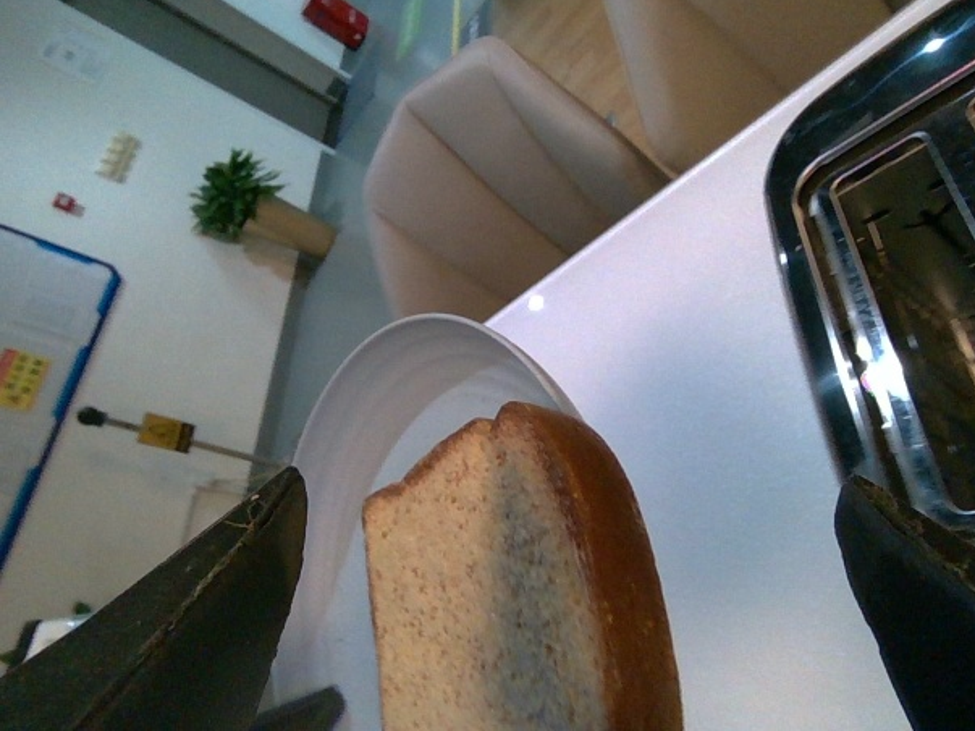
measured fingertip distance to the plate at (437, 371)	14.0 centimeters.
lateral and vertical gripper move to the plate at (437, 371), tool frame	Left by 3.7 centimeters; down by 5.4 centimeters.
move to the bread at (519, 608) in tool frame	Left by 0.7 centimeters; down by 5.1 centimeters; forward by 1.9 centimeters.
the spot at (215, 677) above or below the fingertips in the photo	Below.
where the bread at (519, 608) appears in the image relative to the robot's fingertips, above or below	Below.
